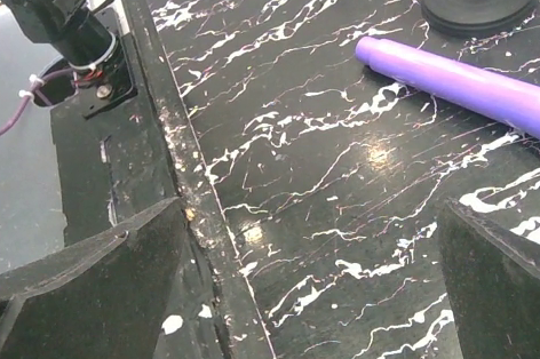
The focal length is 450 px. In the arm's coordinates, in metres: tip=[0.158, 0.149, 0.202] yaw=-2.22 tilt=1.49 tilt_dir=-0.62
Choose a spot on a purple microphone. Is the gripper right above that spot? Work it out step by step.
Purple microphone: at (495, 100)
Spot straight below the gripper: (392, 339)
Gap right in the picture ≈ 0.099 m
Gap up in the picture ≈ 0.156 m
Picture right, in the arm's axes = (cos(yaw), sin(yaw)) = (cos(-2.22), sin(-2.22)) = (-0.605, -0.797)
Picture up, in the arm's axes = (-sin(yaw), cos(yaw)) = (0.797, -0.605)
Move = gap right * picture right + gap up * picture up = 0.099 * (-0.605, -0.797) + 0.156 * (0.797, -0.605) = (0.064, -0.173) m
Goal = tip + move = (0.158, 0.149) + (0.064, -0.173) = (0.222, -0.024) m
Distance to move = sqrt(0.064^2 + (-0.173)^2) = 0.184 m
Lined up (within 0.02 m)? 0.184 >= 0.02, so no
